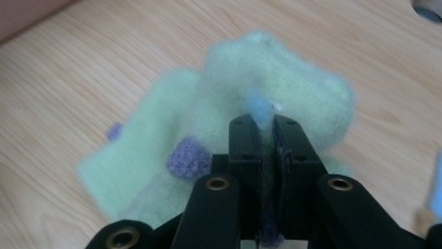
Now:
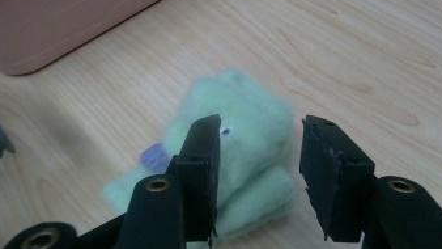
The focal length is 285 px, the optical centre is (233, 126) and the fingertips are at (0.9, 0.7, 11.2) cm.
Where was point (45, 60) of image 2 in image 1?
out of view
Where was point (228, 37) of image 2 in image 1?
[174, 18]
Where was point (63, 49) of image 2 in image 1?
[5, 33]
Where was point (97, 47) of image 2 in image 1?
[43, 31]
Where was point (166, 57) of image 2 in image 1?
[114, 38]
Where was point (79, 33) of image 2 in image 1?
[22, 16]
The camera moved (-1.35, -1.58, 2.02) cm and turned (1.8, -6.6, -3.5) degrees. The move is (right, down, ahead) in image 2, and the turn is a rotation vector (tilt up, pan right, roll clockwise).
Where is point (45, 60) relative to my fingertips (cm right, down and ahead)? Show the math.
Match in image 1: out of view, so can't triangulate
Estimated depth ≈ 23.2 cm
Right of the camera ≈ -15.5 cm
Down from the camera ≈ -5.4 cm
Offset = (right, down, depth) - fingertips = (-15.5, -5.4, 23.2) - (0.9, 0.7, 11.2) = (-16.4, -6.1, 12.0) cm
Would closing now pinch that exact spot? no
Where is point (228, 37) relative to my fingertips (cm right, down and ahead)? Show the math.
Match in image 1: (174, 18)
Lens distortion: small
Corrected for the turn = (174, 18) rotated by (-1.8, 6.6, 3.5) degrees = (214, 27)
Parallax in x = 214 - 228 = -14 px
Pixels from centre = 214 - 233 = -19 px
Depth = (focal length × move right - pixels from centre × move ahead) / parallax = (285 × (-1.35) - (-19) × 2.02) / (-14) = (-384.75 - (-38.38)) / (-14) = -346.37 / (-14) = 24.7 cm
Right of the camera = (x - centre x) × depth / focal length = (228 - 233) × 24.7 / 285 = -0.4 cm
Down from the camera = (y - centre y) × depth / focal length = (37 - 126) × 24.7 / 285 = -7.7 cm
Offset = (right, down, depth) - fingertips = (-0.4, -7.7, 24.7) - (0.9, 0.7, 11.2) = (-1.3, -8.4, 13.5) cm
Would closing now pinch that exact spot? no
